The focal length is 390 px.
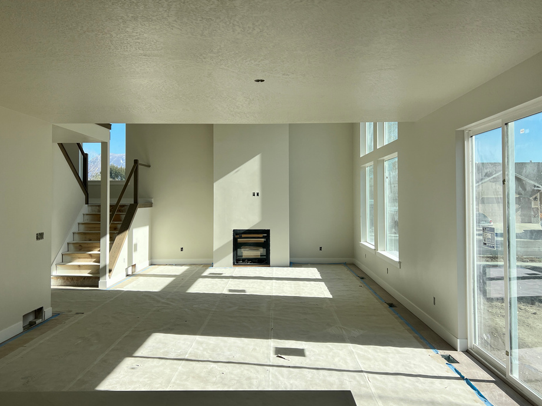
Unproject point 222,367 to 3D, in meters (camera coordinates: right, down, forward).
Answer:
(-0.45, 1.53, 3.63)

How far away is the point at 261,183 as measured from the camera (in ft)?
28.8

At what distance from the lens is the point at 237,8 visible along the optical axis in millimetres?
1991

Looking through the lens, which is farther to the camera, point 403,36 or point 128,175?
point 128,175

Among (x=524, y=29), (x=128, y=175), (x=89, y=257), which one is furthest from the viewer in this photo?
(x=128, y=175)

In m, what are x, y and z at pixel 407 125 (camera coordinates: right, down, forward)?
(1.95, -1.12, 5.48)

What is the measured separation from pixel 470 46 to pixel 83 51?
258 centimetres

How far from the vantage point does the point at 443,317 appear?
435 cm

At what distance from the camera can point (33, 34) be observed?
7.53 ft

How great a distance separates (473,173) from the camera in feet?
12.9

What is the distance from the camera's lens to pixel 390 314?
525 cm

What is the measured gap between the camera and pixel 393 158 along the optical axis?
659cm

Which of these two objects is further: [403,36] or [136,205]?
[136,205]

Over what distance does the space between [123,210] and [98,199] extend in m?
0.92

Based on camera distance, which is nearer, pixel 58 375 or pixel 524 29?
pixel 524 29

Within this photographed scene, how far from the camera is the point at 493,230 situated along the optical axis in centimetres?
356

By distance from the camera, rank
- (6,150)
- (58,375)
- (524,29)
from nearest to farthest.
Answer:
(524,29) < (58,375) < (6,150)

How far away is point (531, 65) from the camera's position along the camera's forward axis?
276cm

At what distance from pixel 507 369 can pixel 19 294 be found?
16.7ft

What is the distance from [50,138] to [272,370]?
13.4ft

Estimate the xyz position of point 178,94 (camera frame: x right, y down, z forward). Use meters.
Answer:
(-0.90, -1.06, 3.74)

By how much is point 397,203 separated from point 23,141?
17.1 feet

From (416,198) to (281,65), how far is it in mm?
3115
